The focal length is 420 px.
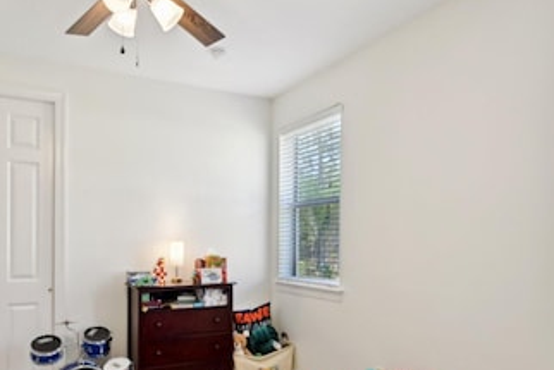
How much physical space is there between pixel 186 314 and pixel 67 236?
1.15m

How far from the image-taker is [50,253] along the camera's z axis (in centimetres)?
309

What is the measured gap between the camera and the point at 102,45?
306 cm

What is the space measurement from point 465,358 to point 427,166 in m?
1.14

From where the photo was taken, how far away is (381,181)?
10.1 ft

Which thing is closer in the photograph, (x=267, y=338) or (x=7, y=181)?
(x=7, y=181)

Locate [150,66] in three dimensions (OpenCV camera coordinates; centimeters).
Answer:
(-104, -93, 342)

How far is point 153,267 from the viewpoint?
349 cm

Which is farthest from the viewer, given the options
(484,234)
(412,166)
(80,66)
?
(80,66)

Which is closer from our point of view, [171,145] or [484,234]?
[484,234]

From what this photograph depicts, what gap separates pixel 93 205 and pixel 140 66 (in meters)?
1.19

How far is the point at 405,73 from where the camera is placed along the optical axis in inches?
117

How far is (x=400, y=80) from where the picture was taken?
118 inches

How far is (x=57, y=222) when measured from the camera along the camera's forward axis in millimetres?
3114

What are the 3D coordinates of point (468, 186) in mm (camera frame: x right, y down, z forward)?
(1032, 37, 2515)

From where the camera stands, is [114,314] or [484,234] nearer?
[484,234]

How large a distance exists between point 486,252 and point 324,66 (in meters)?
1.93

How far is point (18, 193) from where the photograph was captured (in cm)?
304

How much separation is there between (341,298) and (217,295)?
98cm

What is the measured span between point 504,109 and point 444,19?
70 cm

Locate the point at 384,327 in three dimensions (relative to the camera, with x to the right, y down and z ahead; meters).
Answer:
(0.71, 1.00, 2.90)

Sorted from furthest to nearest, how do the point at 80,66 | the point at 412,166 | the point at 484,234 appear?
the point at 80,66 > the point at 412,166 > the point at 484,234

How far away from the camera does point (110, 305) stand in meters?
3.26
